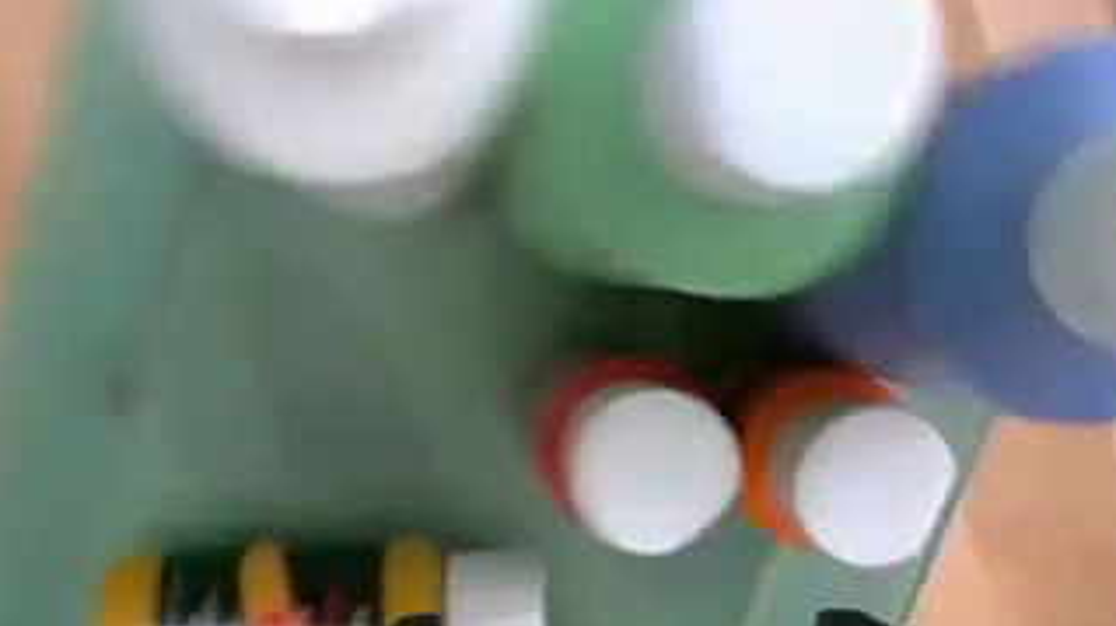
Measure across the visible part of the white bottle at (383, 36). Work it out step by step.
Actual size: about 4.6 cm
Edges: (134, 36), (537, 36)
Apparent size = 537 - 134 = 403 px
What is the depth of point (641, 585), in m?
0.290
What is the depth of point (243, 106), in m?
0.128
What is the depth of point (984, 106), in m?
0.143
